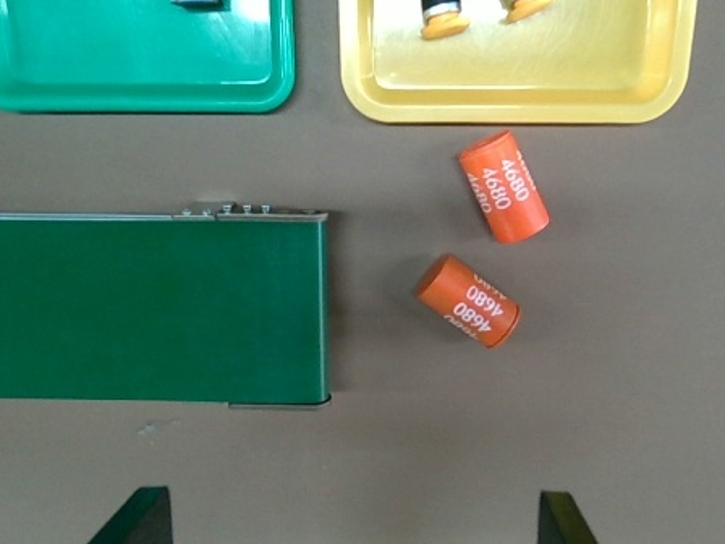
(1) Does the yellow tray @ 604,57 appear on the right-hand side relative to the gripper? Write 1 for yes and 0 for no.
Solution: 1
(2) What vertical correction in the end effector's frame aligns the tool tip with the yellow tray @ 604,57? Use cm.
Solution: 19.7 up
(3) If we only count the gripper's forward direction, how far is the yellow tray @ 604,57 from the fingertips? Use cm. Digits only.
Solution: 35.6
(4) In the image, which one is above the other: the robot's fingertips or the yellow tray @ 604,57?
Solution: the yellow tray @ 604,57
